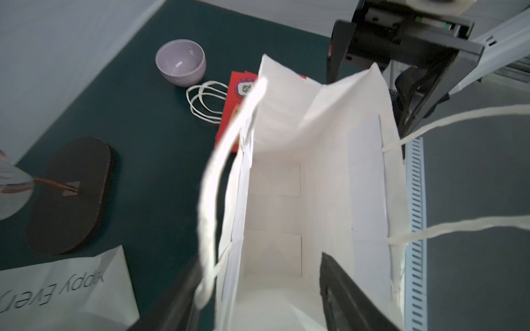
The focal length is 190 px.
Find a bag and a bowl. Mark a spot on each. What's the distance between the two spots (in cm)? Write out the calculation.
Bag: at (76, 293), depth ≈ 24.4 cm
Bowl: at (179, 59), depth ≈ 47.7 cm
Difference across the image ≈ 40.9 cm
Depth difference = 47.7 - 24.4 = 23.3 cm
Distance = sqrt(difference across the image^2 + depth difference^2) = sqrt(40.9^2 + 23.3^2) = 47.1 cm
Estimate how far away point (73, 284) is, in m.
0.241
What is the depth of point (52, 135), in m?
0.422
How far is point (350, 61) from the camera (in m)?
0.217
